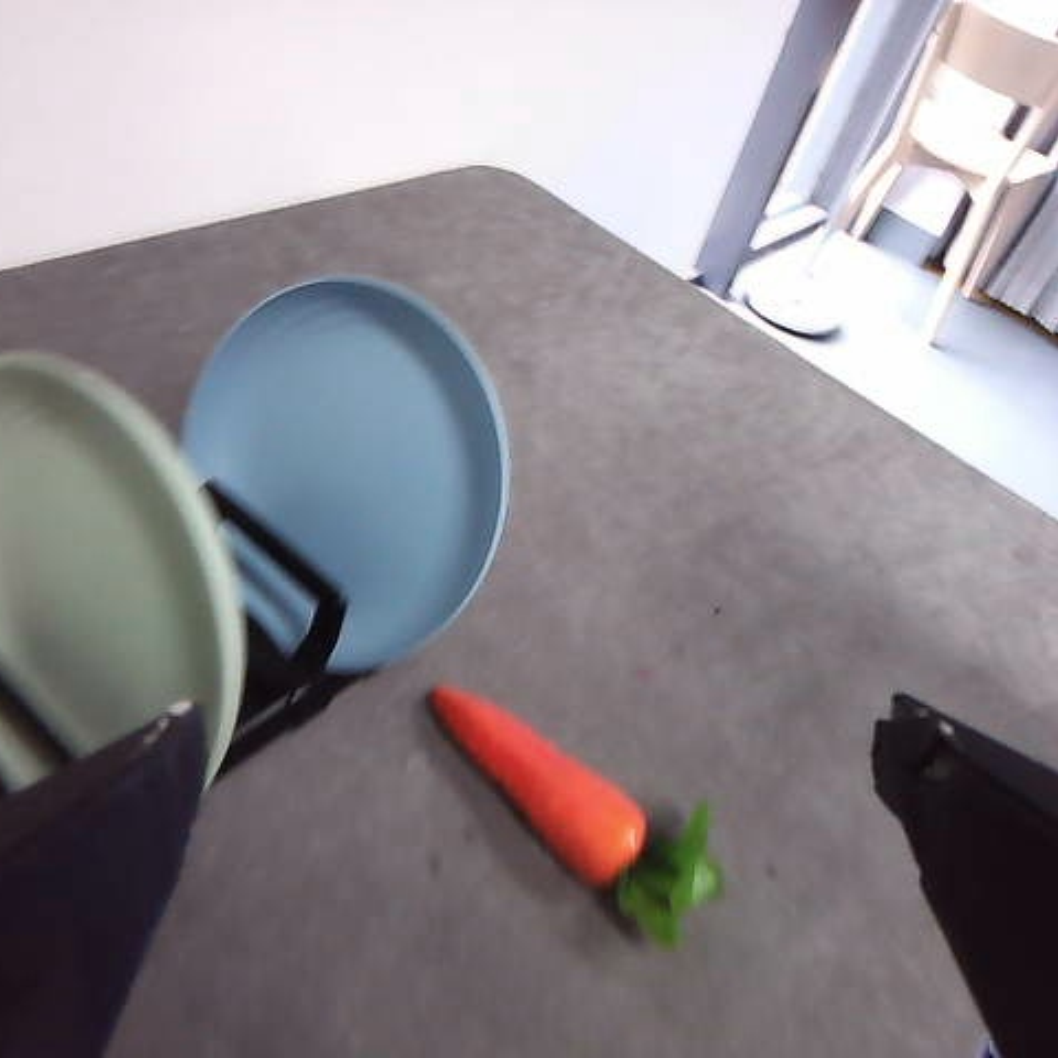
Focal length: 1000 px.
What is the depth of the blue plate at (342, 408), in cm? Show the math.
Real size ≈ 19.9 cm
Opposite edges: (263, 302), (464, 602)
Size in the image = √((464 - 263)² + (602 - 302)²) = 361 px
Depth = focal length × real size / size in the image = 1000 × 19.9 / 361 = 55.1 cm
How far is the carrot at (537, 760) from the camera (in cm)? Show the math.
Real size ≈ 18.0 cm
Opposite edges: (444, 686), (710, 897)
Size in the image = √((710 - 444)² + (897 - 686)²) = 340 px
Depth = focal length × real size / size in the image = 1000 × 18.0 / 340 = 52.9 cm
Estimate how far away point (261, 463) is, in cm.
55.9
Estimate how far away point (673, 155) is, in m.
1.55
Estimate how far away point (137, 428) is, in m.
0.40
